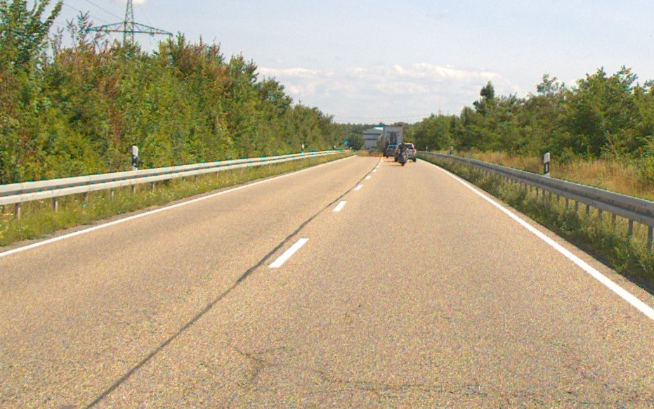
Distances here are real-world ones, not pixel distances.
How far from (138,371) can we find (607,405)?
3.15 metres

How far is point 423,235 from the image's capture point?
18318mm

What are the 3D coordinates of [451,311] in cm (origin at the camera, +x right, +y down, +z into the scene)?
(113, 92, 1028)

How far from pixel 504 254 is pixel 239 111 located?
48048 mm

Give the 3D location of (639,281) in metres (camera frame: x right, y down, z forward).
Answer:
(3.43, 0.81, 12.24)

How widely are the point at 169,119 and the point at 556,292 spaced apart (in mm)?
37148

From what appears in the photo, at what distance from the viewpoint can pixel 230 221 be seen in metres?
21.8

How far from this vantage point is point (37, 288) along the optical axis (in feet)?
40.1

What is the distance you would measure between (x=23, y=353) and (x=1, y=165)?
63.6 feet

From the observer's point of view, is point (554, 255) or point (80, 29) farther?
point (80, 29)

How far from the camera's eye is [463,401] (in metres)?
6.75

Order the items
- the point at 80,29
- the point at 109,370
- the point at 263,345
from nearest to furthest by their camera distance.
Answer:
the point at 109,370 → the point at 263,345 → the point at 80,29

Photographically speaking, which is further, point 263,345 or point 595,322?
point 595,322

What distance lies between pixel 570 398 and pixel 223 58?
65.8m

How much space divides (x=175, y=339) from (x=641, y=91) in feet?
132

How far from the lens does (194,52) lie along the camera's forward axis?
193ft

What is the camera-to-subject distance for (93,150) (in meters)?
35.6

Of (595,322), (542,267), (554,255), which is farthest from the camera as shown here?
(554,255)

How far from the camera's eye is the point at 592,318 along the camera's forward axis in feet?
31.9

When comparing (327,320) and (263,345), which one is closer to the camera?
(263,345)

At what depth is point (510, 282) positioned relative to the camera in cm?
1220

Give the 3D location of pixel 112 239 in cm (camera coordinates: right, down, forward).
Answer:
(-327, 51, 1797)

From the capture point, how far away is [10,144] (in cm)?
2748
